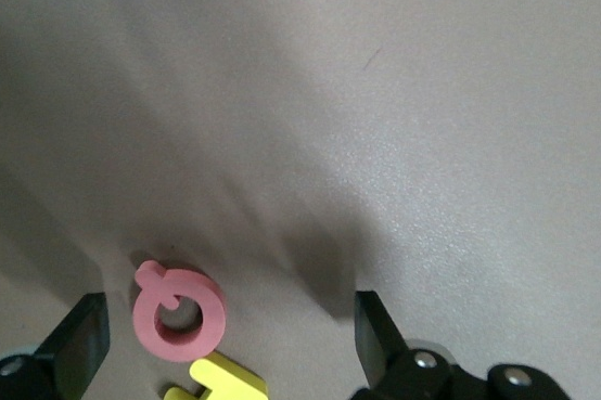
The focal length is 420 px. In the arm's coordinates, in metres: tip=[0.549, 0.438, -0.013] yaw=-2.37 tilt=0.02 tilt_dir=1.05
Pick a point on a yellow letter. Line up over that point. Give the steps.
Yellow letter: pixel (219, 384)
Spot straight below the gripper: (231, 297)
Error right in the picture ≈ -0.004 m
Error up in the picture ≈ -0.026 m
Picture right, in the arm's axes = (cos(yaw), sin(yaw)) = (cos(-2.37), sin(-2.37)) = (-0.717, -0.697)
Picture up, in the arm's axes = (-sin(yaw), cos(yaw)) = (0.697, -0.717)
Move = error right × picture right + error up × picture up = -0.004 × (-0.717, -0.697) + (-0.026) × (0.697, -0.717) = (-0.015, 0.021) m
New position = tip + move = (0.549, 0.438) + (-0.015, 0.021) = (0.534, 0.459) m
Length of the move = √((-0.015)² + 0.021²) = 0.026 m
Lined up before the move (within 0.02 m)? 0.026 ≥ 0.02, so no
